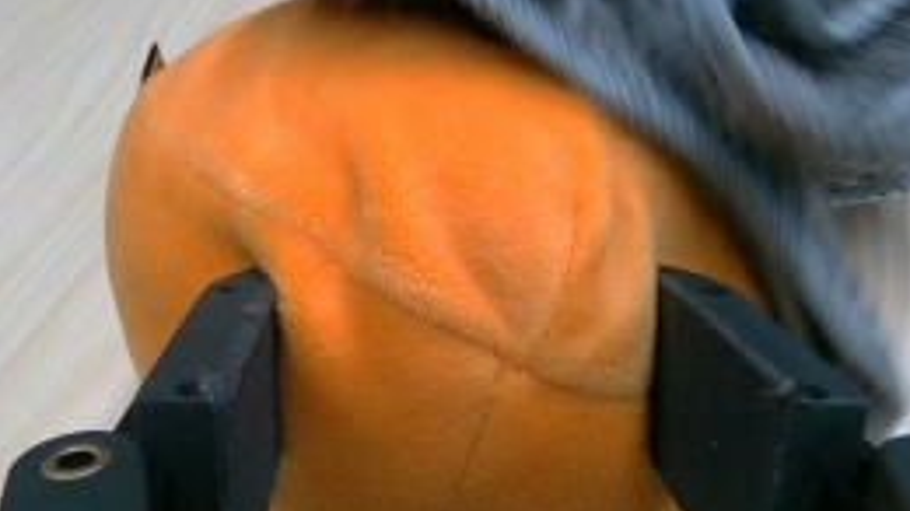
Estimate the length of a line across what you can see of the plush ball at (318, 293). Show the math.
True size: about 7.9 cm
Endpoints: (107, 229), (646, 393)
Apparent size = sqrt((646 - 107)^2 + (393 - 229)^2) = 563 px
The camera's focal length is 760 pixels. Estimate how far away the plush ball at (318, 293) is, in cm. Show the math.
Distance = focal length * true size / apparent size = 760 * 7.9 / 563 = 10.7 cm
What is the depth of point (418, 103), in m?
0.11
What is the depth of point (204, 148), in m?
0.10
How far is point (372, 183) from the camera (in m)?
0.09
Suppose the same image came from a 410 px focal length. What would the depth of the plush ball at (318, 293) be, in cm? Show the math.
Distance = focal length * true size / apparent size = 410 * 7.9 / 563 = 5.8 cm
